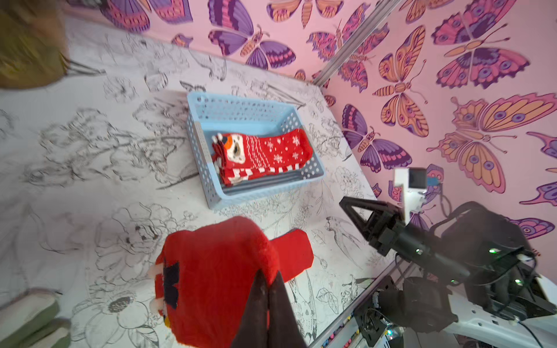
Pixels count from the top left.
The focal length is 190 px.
Measured from the camera, the point at [70, 201] is 273 mm away.
Ranking the point at [370, 86] and the point at [84, 214] by depth, the farther comes out as the point at [370, 86].
From the viewpoint of this photo, the point at [477, 14] is 518 mm away.
Of the two, the point at [161, 166] and the point at [392, 63], the farther is the point at [392, 63].
